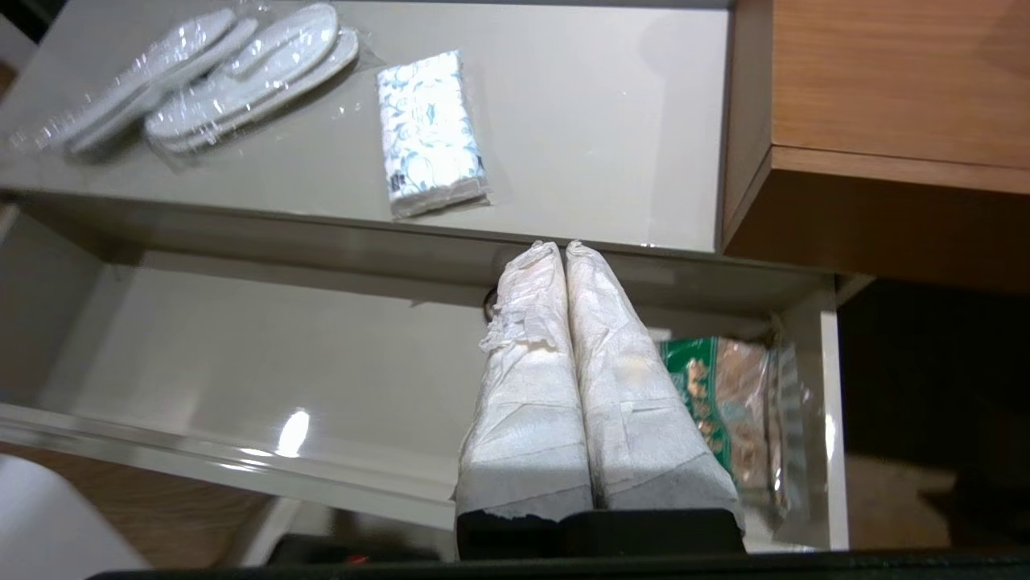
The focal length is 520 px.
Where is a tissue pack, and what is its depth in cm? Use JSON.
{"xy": [430, 133], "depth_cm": 53.7}
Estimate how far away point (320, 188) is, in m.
0.57
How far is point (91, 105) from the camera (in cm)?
65.2
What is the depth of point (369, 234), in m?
0.59
